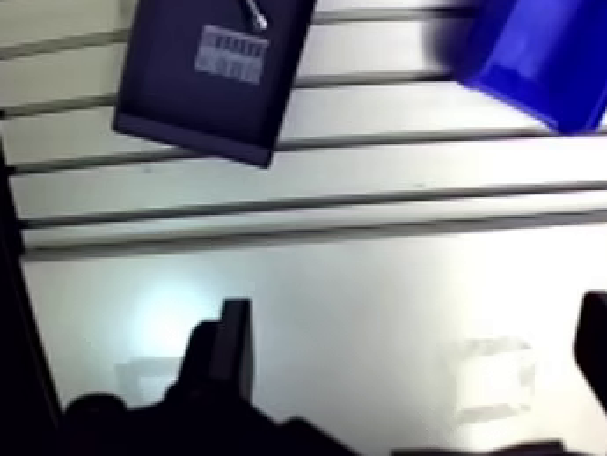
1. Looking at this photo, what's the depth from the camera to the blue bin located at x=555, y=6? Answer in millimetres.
493
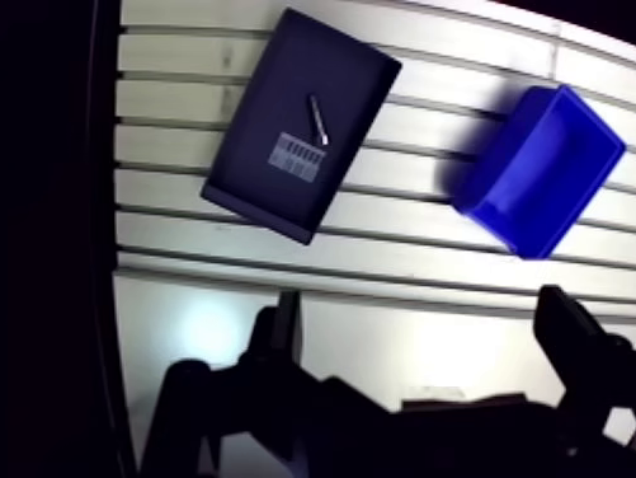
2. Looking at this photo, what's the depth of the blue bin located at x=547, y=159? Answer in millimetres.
500
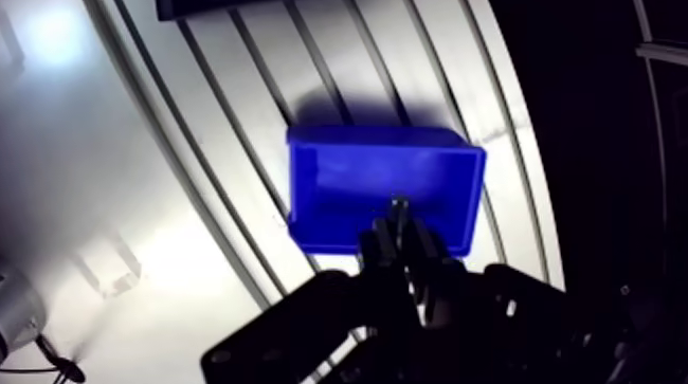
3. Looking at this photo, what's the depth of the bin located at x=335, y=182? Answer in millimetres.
406
